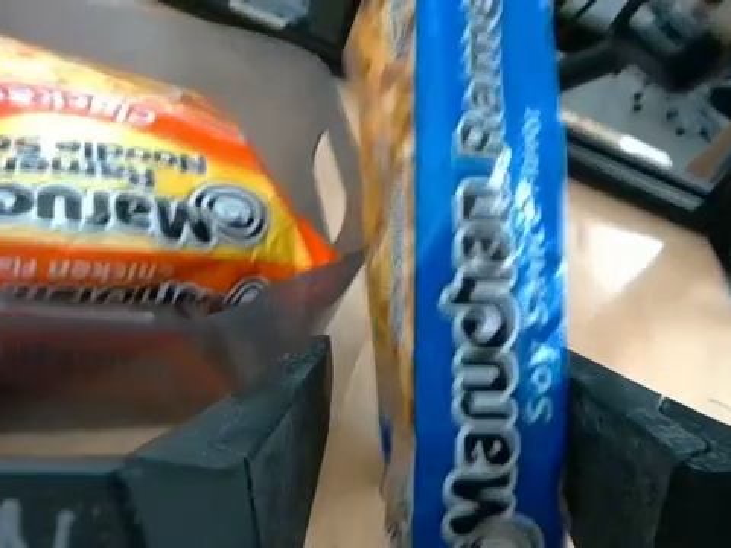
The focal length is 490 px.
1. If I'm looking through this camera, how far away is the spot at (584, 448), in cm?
About 7.7 centimeters from the camera.
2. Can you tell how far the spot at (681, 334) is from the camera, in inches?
Roughly 11.2 inches from the viewpoint.
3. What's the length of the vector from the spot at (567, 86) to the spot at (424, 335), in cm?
Straight line: 37.1 centimeters.
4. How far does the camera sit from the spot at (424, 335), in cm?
It's 7.4 centimeters away.
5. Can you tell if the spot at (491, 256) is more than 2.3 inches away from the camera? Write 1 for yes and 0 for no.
1
